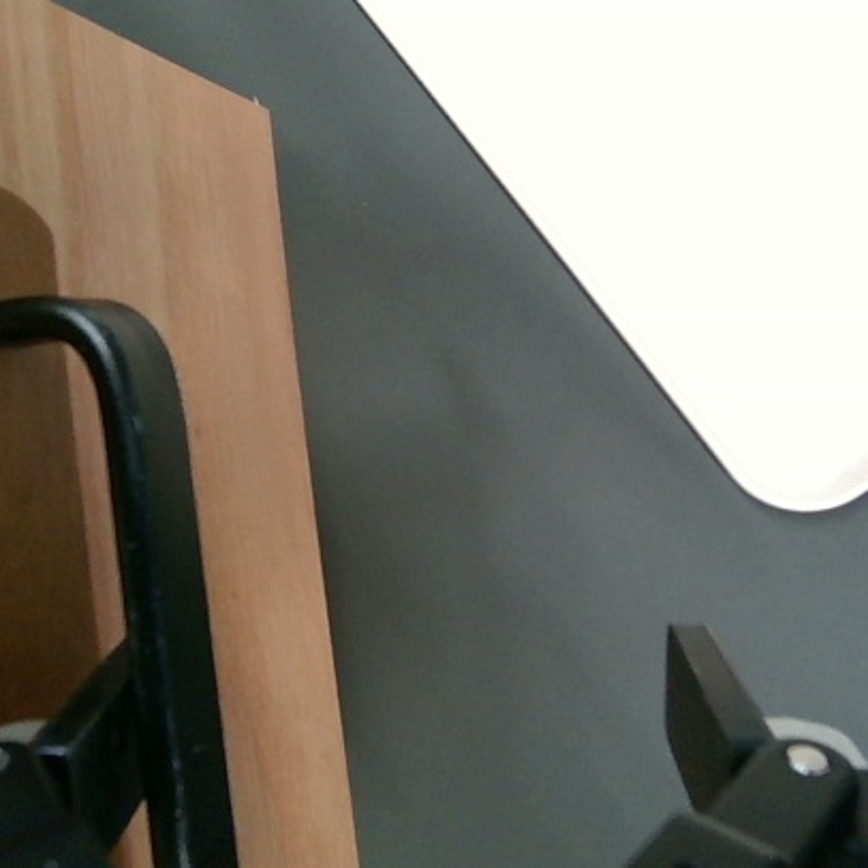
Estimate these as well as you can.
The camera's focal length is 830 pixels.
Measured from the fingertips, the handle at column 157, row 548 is 0.056 m away.
